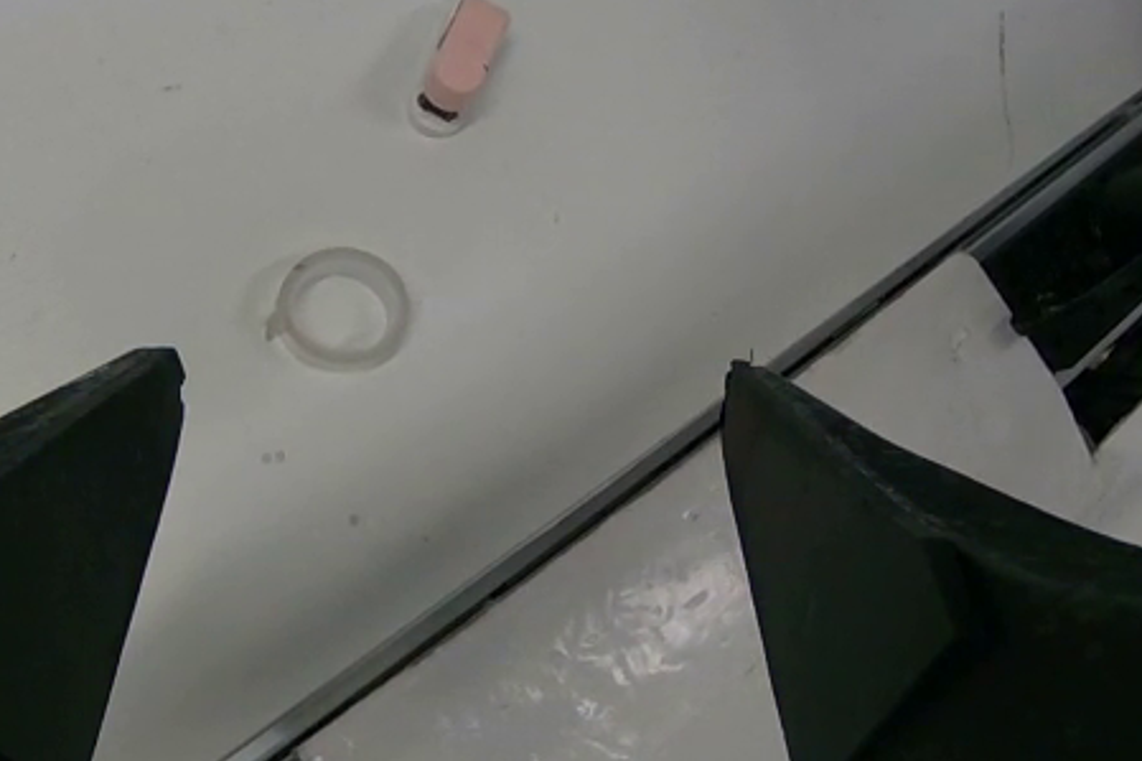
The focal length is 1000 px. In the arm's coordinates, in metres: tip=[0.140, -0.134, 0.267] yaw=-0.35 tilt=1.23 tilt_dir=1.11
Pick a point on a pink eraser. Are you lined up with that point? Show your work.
Pink eraser: at (476, 29)
Spot straight below the gripper: (260, 518)
Gap right in the image: about 0.072 m
Gap up in the image: about 0.208 m
Image right, in the arm's axes = (cos(yaw), sin(yaw)) = (cos(-0.35), sin(-0.35)) = (0.939, -0.343)
Image up, in the arm's axes = (-sin(yaw), cos(yaw)) = (0.343, 0.939)
Move = gap right * image right + gap up * image up = 0.072 * (0.939, -0.343) + 0.208 * (0.343, 0.939) = (0.139, 0.171) m
Goal = tip + move = (0.140, -0.134) + (0.139, 0.171) = (0.279, 0.037) m
Distance to move = sqrt(0.139^2 + 0.171^2) = 0.220 m
Lined up (within 0.02 m)? 0.220 >= 0.02, so no
